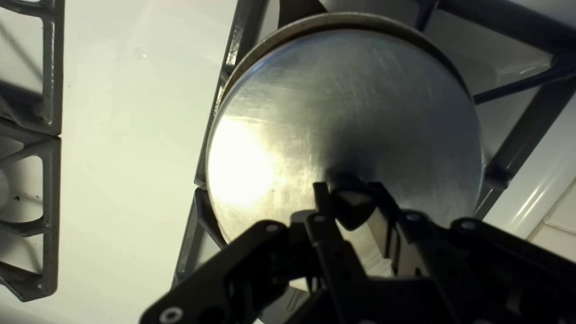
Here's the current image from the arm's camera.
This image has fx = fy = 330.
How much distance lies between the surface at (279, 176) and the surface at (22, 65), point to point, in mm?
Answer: ~304 millimetres
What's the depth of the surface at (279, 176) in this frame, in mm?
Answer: It's 187 millimetres away.
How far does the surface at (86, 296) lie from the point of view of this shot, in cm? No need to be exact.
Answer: Depth: 41 centimetres.
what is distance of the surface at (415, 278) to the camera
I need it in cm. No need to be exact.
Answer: About 10 centimetres.
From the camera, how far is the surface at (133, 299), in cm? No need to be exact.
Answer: Looks like 40 centimetres.
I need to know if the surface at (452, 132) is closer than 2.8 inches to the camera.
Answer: no
